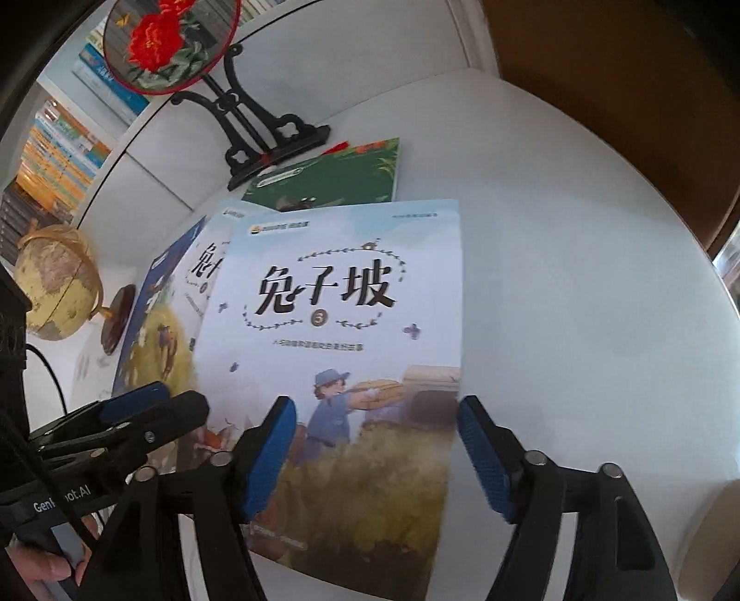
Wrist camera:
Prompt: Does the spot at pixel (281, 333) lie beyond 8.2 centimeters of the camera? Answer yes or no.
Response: yes

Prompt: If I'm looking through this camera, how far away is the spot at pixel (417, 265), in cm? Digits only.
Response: 15.3

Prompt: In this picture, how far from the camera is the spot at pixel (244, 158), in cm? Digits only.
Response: 30.3

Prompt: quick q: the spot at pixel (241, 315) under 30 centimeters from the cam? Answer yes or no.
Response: yes

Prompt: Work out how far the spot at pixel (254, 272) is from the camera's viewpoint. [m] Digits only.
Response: 0.178

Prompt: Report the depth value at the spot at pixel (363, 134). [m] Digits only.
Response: 0.251

